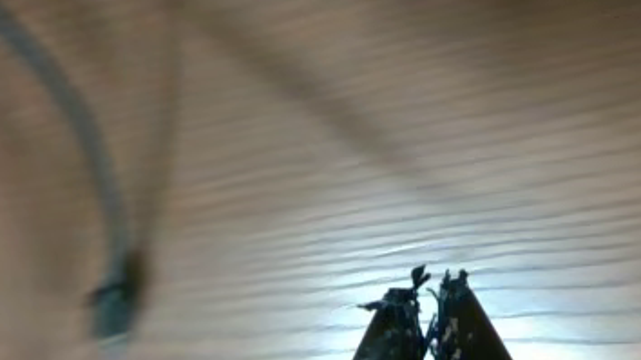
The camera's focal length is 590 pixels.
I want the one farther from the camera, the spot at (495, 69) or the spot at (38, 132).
the spot at (38, 132)

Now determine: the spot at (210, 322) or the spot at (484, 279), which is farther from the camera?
the spot at (210, 322)

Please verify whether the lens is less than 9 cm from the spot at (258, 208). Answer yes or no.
no

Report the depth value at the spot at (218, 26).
roughly 21.0 cm

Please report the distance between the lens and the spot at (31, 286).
roughly 24.8 cm

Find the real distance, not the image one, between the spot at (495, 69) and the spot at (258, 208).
roughly 9.6 cm

